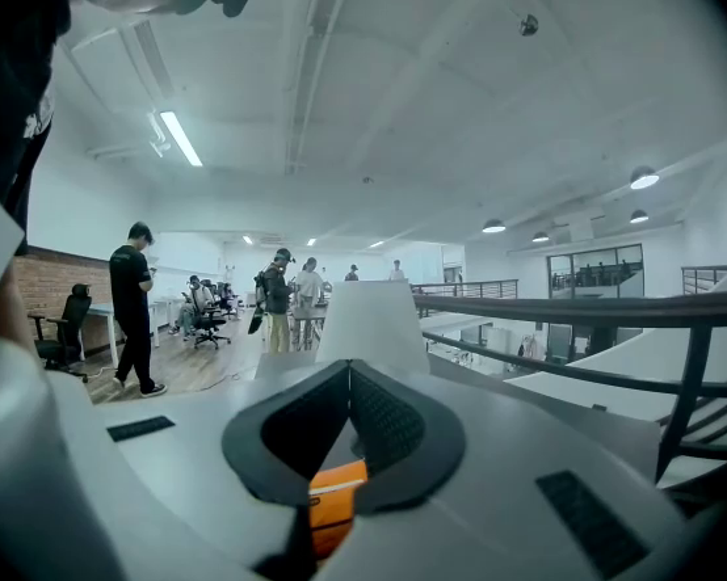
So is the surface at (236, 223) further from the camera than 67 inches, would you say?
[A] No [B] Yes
B
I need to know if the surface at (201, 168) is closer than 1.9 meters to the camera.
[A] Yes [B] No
B
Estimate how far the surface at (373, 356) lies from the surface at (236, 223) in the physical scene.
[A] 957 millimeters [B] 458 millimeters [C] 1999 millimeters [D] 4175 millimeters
D
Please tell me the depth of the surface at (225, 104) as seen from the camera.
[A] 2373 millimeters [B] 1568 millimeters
B
